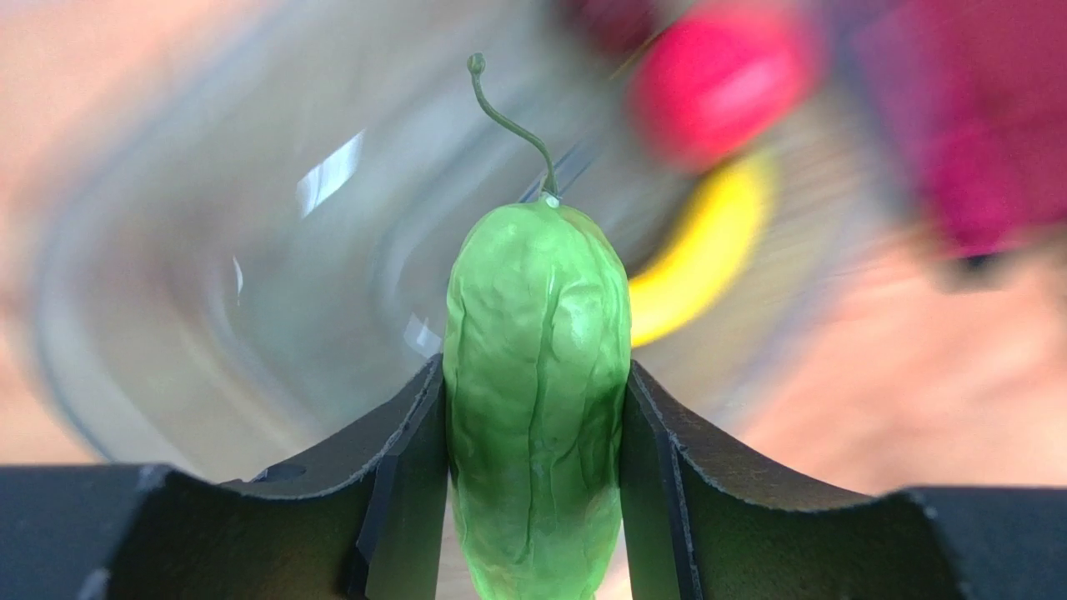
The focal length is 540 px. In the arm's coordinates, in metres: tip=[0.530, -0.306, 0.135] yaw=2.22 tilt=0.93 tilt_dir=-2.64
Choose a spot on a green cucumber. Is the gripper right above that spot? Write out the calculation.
Green cucumber: at (536, 325)
Going straight down, the gripper lands at: (538, 374)
Gap right in the image ≈ -0.008 m
Gap up in the image ≈ 0.013 m
Image right, in the arm's axes = (cos(yaw), sin(yaw)) = (cos(2.22), sin(2.22)) = (-0.605, 0.797)
Image up, in the arm's axes = (-sin(yaw), cos(yaw)) = (-0.797, -0.605)
Move = gap right × image right + gap up × image up = -0.008 × (-0.605, 0.797) + 0.013 × (-0.797, -0.605) = (-0.006, -0.014) m
Target = tip + move = (0.530, -0.306) + (-0.006, -0.014) = (0.524, -0.320) m
Distance to move = √((-0.006)² + (-0.014)²) = 0.015 m
Lined up (within 0.02 m)? 0.015 < 0.02, so yes
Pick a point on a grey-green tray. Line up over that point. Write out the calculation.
Grey-green tray: at (251, 262)
Going straight down, the gripper lands at: (538, 374)
Gap right in the image ≈ -0.116 m
Gap up in the image ≈ 0.043 m
Image right, in the arm's axes = (cos(yaw), sin(yaw)) = (cos(2.22), sin(2.22)) = (-0.605, 0.797)
Image up, in the arm's axes = (-sin(yaw), cos(yaw)) = (-0.797, -0.605)
Move = gap right × image right + gap up × image up = -0.116 × (-0.605, 0.797) + 0.043 × (-0.797, -0.605) = (0.036, -0.118) m
Target = tip + move = (0.530, -0.306) + (0.036, -0.118) = (0.566, -0.424) m
Distance to move = √(0.036² + (-0.118)²) = 0.123 m
Already lined up (within 0.02 m)? 0.123 ≥ 0.02, so no
